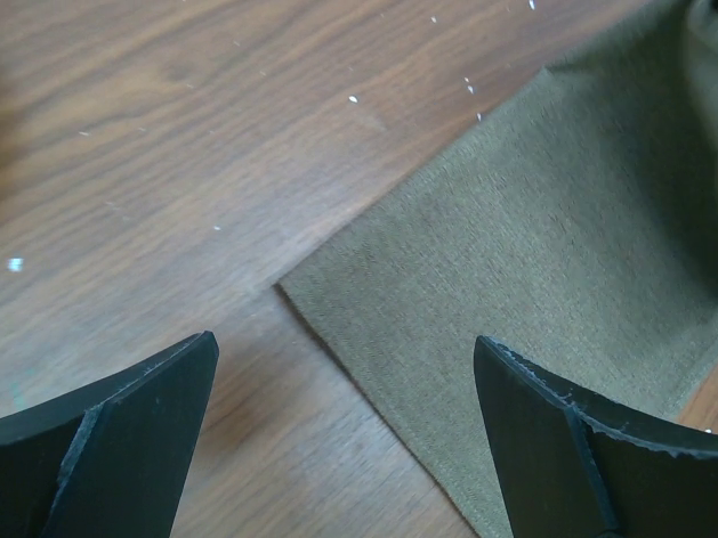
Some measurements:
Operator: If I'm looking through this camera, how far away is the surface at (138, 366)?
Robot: 110 mm
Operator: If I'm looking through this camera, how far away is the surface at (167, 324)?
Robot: 215 mm
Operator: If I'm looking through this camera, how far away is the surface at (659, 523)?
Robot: 58 mm
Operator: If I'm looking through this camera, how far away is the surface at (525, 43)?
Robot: 311 mm
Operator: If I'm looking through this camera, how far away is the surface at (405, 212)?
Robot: 261 mm
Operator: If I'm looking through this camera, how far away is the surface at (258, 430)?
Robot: 218 mm
